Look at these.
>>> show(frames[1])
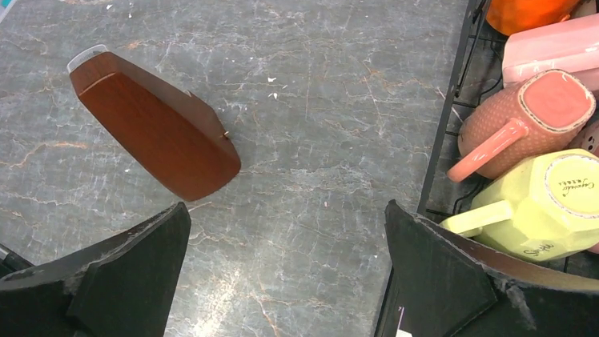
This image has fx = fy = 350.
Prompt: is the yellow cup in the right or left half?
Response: Right.

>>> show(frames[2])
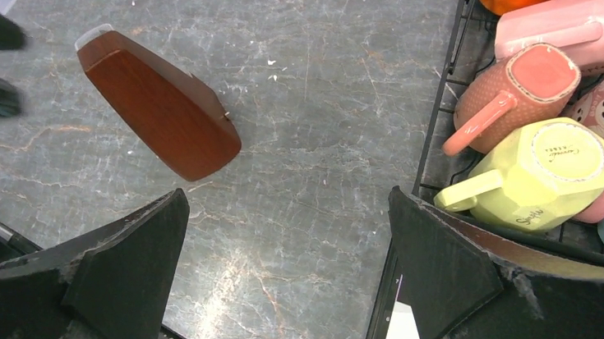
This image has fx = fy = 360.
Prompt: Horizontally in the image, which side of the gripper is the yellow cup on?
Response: Right.

